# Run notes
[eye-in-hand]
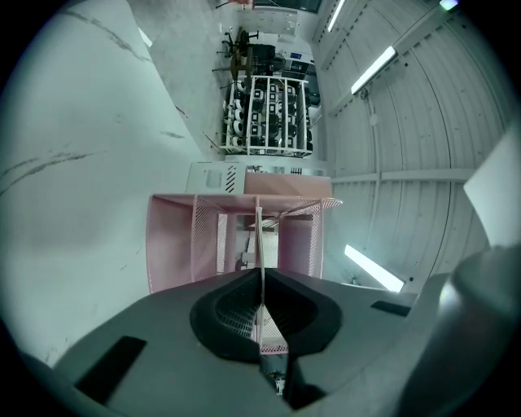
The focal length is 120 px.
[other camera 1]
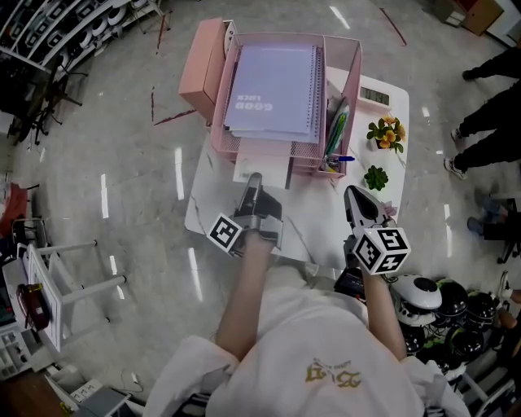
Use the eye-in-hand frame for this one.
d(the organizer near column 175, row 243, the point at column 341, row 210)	3.2m
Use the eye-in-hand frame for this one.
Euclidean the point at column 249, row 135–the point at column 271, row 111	0.9m
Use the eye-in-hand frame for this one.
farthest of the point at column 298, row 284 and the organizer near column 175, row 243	the organizer near column 175, row 243
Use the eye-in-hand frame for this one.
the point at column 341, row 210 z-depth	2.7m
